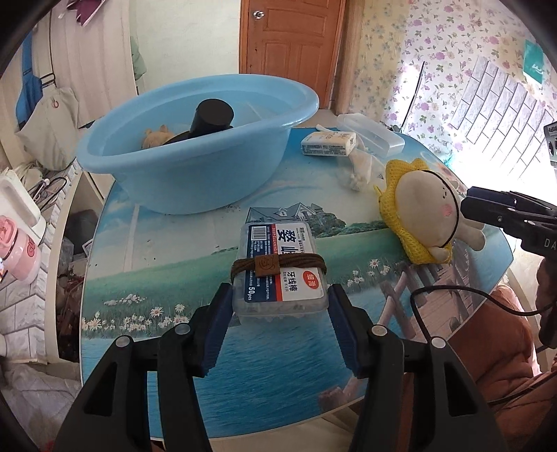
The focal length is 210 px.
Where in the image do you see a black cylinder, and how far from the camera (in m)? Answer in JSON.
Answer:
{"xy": [212, 116], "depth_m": 0.105}

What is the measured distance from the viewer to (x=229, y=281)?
15.5 cm

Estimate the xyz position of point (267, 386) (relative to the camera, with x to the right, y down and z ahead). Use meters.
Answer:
(-0.008, 0.097, 0.110)

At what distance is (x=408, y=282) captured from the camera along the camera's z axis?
16.1 centimetres

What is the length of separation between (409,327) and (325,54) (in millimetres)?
1991

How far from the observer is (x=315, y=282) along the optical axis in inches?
4.55

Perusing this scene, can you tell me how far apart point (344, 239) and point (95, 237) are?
0.26m

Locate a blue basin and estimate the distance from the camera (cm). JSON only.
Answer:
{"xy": [195, 167], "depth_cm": 12.8}

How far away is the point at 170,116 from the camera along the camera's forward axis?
243mm

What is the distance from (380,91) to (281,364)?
6.073 ft

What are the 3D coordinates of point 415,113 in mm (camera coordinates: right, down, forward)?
(962, -845, 1111)

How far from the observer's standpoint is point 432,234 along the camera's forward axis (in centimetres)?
15.1

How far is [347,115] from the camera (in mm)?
318

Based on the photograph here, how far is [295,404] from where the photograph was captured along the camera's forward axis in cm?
10.3

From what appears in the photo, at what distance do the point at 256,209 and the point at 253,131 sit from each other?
0.10m

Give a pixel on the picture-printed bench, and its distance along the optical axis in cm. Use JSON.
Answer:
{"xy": [146, 278], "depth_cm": 15.0}

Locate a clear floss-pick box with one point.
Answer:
(280, 278)

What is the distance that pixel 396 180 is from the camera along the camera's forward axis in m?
0.18

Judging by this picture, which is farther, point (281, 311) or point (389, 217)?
point (389, 217)

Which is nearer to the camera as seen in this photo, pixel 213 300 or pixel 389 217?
pixel 213 300

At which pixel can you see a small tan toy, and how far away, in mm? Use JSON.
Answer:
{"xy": [155, 137], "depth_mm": 206}
